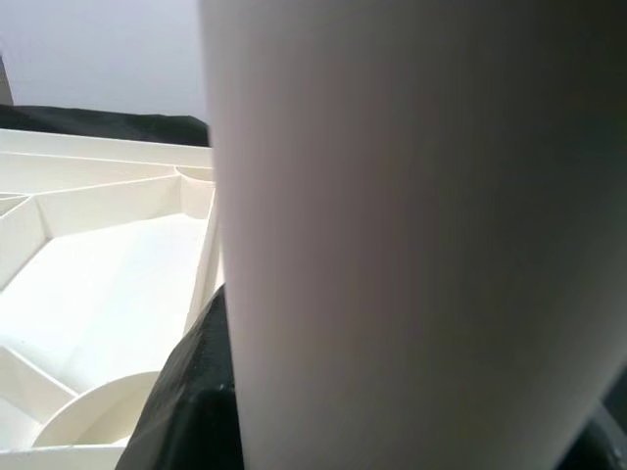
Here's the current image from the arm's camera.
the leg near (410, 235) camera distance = 1.9 inches.
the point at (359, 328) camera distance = 2.2 inches.
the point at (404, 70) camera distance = 1.7 inches.
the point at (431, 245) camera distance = 1.9 inches.
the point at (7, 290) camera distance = 9.2 inches.
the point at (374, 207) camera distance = 1.9 inches.
